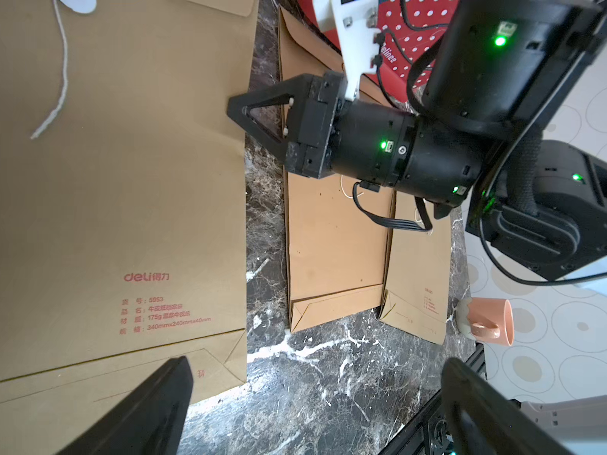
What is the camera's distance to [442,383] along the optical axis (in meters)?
0.09

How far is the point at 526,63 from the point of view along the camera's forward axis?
0.12 meters

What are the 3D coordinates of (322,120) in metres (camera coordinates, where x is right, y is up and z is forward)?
(0.013, 0.066, 0.169)

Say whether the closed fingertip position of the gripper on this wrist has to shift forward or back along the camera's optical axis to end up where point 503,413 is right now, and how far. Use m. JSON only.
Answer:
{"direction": "back", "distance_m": 0.030}

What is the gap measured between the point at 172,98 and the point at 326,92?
0.12 metres

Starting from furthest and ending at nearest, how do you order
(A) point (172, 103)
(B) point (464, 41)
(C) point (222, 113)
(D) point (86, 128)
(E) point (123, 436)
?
(C) point (222, 113)
(A) point (172, 103)
(D) point (86, 128)
(B) point (464, 41)
(E) point (123, 436)

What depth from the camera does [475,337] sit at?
528 mm

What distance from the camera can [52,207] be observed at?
15.1 centimetres

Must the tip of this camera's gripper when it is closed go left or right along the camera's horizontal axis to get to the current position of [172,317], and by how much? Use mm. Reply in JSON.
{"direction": "left", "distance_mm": 97}

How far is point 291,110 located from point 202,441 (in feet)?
0.78

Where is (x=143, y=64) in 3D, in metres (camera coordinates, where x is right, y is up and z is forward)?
(-0.117, 0.112, 0.191)

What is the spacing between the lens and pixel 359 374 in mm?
318

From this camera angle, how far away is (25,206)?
5.67 inches

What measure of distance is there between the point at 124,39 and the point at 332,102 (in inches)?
6.06

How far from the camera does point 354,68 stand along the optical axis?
19.3 cm

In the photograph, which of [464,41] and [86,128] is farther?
[86,128]

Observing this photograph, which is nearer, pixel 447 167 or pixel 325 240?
pixel 447 167

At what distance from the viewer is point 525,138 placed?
13.2 cm

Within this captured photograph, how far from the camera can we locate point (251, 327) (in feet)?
0.74

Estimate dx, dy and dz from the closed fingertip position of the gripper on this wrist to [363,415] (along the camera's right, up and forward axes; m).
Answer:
(0.072, -0.170, 0.220)

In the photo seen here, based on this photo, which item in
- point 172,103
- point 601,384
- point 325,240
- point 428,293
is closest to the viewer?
point 172,103

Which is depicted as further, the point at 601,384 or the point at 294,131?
the point at 601,384

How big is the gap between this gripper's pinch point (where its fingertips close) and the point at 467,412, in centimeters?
5.1

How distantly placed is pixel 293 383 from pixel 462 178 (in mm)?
225

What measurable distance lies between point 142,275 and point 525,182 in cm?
24.3

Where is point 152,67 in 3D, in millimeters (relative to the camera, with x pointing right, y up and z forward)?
(-113, 112, 195)

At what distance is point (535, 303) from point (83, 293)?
0.87 metres
